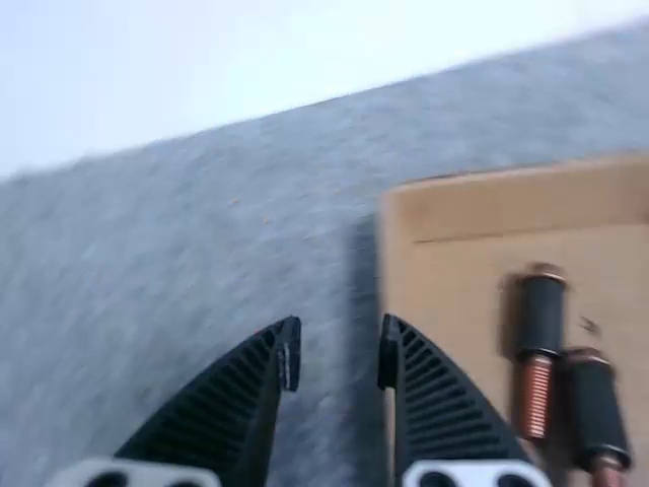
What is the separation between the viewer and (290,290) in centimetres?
24.3

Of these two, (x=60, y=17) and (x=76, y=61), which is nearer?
(x=60, y=17)

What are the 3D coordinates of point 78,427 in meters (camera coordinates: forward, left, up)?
(0.215, 0.121, -0.086)

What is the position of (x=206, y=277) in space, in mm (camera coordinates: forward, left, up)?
(262, 74, -19)

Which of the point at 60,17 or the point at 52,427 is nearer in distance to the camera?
the point at 52,427

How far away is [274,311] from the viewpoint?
23.7 cm

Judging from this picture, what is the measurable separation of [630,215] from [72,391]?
287 mm

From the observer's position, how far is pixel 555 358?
0.589 feet

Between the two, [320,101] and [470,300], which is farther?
[320,101]

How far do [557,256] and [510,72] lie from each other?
0.564 feet

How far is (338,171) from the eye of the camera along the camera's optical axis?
0.300 meters

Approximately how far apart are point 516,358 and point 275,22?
0.869 feet

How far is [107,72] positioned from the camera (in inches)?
12.98

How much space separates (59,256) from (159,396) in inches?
5.71

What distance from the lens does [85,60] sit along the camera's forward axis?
1.056ft

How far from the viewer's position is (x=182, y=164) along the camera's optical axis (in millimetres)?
343

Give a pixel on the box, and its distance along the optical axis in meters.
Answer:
[457, 284], 0.221 meters

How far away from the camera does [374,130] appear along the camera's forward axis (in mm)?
321
